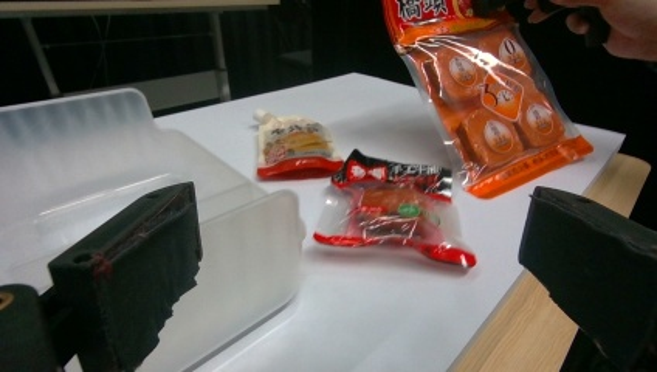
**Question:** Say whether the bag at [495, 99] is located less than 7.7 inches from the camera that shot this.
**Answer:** no

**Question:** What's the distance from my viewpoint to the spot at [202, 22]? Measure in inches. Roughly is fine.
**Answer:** about 71 inches

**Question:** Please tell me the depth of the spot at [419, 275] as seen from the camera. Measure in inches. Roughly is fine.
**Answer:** about 9 inches

